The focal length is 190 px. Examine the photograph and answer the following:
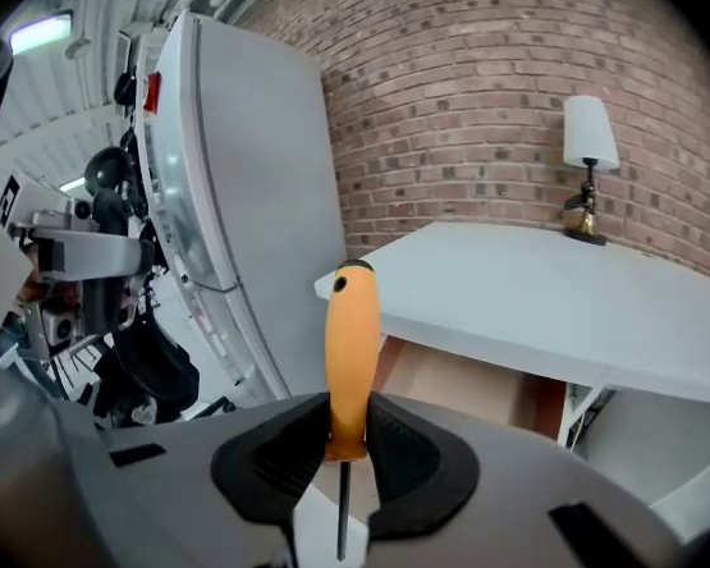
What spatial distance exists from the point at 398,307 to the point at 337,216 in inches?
27.80

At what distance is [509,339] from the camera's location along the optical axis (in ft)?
0.424

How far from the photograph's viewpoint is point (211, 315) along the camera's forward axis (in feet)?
2.155

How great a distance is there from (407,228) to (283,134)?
1.852ft

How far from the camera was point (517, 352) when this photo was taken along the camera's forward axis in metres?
0.133

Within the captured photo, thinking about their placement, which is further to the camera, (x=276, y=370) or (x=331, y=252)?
(x=331, y=252)

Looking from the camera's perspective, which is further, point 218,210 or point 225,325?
point 225,325

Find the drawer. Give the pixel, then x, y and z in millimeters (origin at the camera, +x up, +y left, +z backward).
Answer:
[473,386], at (-189, -225, -300)

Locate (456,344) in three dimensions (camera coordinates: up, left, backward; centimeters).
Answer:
(-5.9, -10.1, -17.5)

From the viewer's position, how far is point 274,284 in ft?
1.917

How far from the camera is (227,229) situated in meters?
0.435

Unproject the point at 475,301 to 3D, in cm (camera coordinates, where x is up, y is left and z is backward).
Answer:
(-1.7, -12.7, -18.5)

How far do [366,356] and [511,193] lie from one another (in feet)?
2.394

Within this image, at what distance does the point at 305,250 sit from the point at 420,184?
489mm

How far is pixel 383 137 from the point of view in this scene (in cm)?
65.8

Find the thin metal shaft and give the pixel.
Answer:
(342, 504)

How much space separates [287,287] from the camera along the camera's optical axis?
24.82 inches

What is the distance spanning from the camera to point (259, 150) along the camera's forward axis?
1.545 feet
